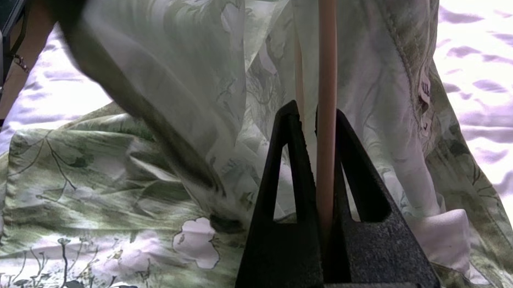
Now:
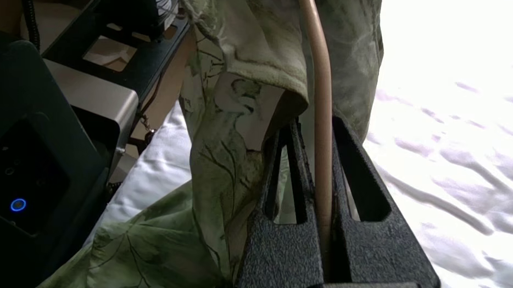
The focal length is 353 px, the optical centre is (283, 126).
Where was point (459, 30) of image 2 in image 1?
out of view
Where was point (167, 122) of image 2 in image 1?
[42, 50]
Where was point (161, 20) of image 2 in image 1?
out of view
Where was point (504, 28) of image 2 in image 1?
out of view
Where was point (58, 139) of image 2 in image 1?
out of view
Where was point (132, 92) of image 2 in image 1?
out of view
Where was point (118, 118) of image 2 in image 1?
out of view
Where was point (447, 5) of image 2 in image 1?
out of view
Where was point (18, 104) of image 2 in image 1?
out of view
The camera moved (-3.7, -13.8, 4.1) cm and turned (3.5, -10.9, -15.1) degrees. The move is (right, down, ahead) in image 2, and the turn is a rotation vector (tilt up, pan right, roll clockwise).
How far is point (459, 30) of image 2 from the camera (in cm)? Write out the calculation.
In image 1: out of view, so can't triangulate
Depth ≈ 56.2 cm
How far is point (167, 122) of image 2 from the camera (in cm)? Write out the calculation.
In image 1: (42, 50)
Lens distortion: small
With the camera's turn undone = (42, 50) rotated by (-3.5, 10.9, 15.1) degrees = (153, 33)
Shift in y = 33 − 122 = -89 px
Pixels from centre = 33 − 126 = -93 px
Depth = (focal length × move down − pixels from centre × move ahead) / shift = (353 × (-13.8) − (-93) × 4.1) / (-89) = (-4871.4 − (-381.3)) / (-89) = -4490.1 / (-89) = 50.5 cm
